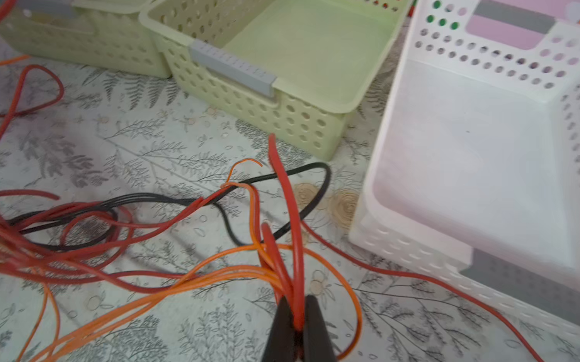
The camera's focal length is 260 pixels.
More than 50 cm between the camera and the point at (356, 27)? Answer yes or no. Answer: no
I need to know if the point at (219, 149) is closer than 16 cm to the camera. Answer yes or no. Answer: no
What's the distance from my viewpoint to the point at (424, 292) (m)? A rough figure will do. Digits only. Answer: 0.21
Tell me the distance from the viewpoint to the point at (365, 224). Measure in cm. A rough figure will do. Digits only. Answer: 18
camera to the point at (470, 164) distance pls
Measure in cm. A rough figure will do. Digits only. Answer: 27
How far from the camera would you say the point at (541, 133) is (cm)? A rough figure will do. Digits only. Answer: 29
